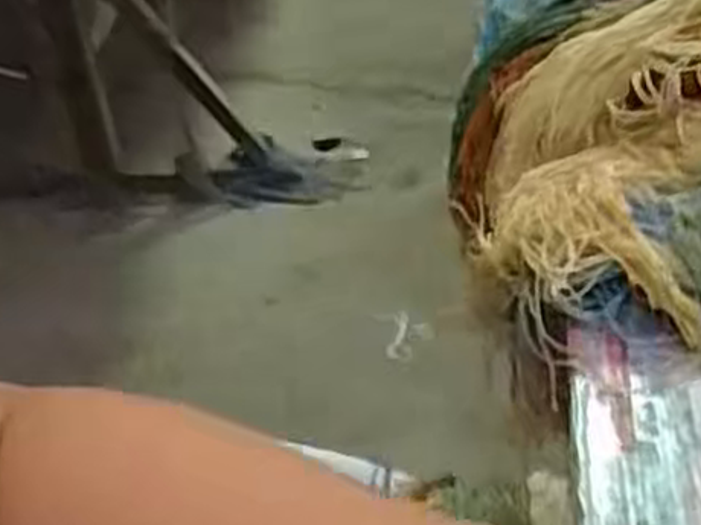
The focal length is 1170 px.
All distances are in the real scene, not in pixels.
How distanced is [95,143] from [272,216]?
0.353m

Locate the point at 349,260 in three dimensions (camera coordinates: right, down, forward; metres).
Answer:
(-0.001, -0.002, 1.662)

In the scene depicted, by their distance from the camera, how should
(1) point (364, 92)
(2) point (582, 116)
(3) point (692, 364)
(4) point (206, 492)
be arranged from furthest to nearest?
1. (1) point (364, 92)
2. (2) point (582, 116)
3. (3) point (692, 364)
4. (4) point (206, 492)

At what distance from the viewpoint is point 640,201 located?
0.567m

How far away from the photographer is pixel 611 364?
533 millimetres

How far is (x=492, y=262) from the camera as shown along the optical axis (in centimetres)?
58.2

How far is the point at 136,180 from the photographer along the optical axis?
1.792m

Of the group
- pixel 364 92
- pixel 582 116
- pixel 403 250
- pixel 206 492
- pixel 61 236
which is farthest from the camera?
pixel 364 92

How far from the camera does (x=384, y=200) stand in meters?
1.686

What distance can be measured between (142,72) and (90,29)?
0.094 meters

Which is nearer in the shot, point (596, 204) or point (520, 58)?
point (596, 204)

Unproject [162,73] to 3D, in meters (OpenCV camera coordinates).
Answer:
(-0.275, -0.277, 1.740)

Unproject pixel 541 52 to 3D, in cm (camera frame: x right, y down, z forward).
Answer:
(10.8, -11.9, 65.9)

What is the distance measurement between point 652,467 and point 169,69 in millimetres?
1351

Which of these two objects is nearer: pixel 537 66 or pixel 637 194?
pixel 637 194

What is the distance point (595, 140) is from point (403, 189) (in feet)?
3.460

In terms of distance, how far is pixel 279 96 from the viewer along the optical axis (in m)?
2.060

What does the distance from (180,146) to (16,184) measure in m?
0.274

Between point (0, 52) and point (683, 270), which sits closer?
point (683, 270)

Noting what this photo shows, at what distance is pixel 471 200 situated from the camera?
2.130ft

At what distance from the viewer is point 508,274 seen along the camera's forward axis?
0.582 meters

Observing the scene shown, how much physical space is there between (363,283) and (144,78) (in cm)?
46.0

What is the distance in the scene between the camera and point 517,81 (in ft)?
2.071
